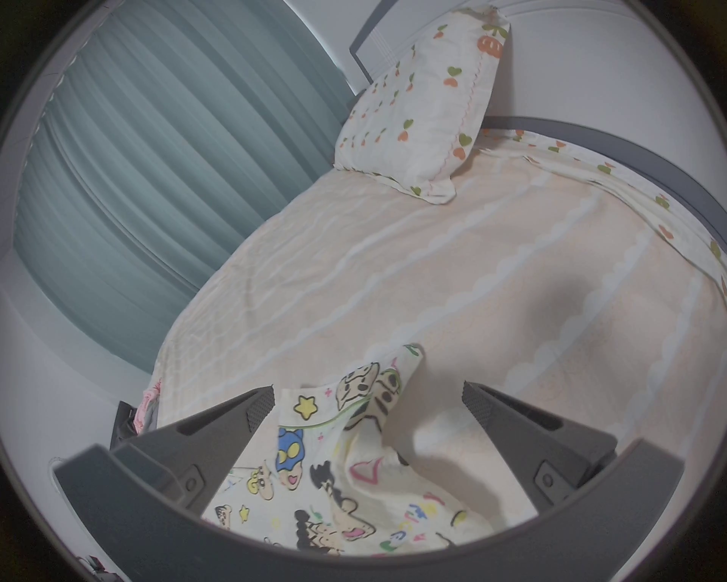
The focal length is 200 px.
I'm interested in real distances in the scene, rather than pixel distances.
Can you measure the spot at pixel <363, 243> to the spot at pixel <241, 279>? Just about 18.0 in.
Tell me whether the spot at pixel <363, 243> is closer to the camera than the spot at pixel <240, 312>. Yes
Would you say the spot at pixel <231, 327> or the spot at pixel <241, 279> is farther from the camera? It would be the spot at pixel <241, 279>.
Using depth, how far is the spot at pixel <240, 312> from the spot at pixel <283, 322>? Roughly 7.6 in.
please estimate depth for the spot at pixel <268, 462> Estimated at 5.7 in.
Camera-to-spot at pixel <465, 346> range? The spot at pixel <465, 346> sits about 5.3 in away.
how far away is the spot at pixel <283, 322> from the camera in this shot 11.0 in from the camera.
